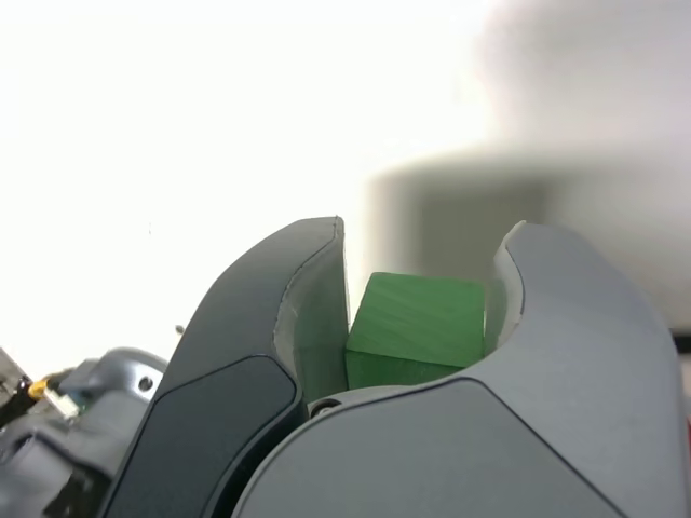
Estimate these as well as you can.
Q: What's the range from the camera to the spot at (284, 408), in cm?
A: ~6.6 cm.
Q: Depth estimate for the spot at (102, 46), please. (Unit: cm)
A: ~19.9 cm.
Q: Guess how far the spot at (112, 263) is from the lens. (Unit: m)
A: ~0.284 m.
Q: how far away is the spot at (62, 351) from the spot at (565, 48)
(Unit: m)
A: ~0.425 m.
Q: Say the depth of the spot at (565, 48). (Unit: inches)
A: ~5.8 in.
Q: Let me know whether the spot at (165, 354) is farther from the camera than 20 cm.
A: Yes.
